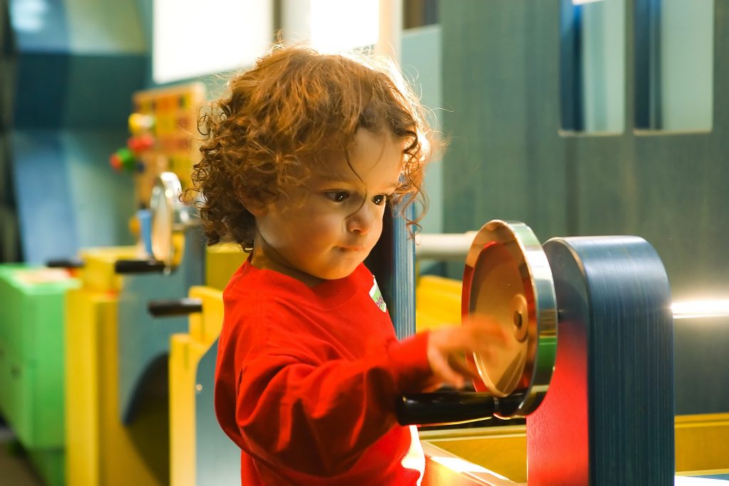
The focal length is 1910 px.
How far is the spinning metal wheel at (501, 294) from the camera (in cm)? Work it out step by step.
Endpoints: (518, 222), (423, 426)
Physical size ≈ 21.2 cm
Size in the image = √((518 - 423)² + (426 - 222)²) = 225 px
Distance from the camera = focal length · physical size / size in the image = 1910 · 21.2 / 225 = 180.0 cm
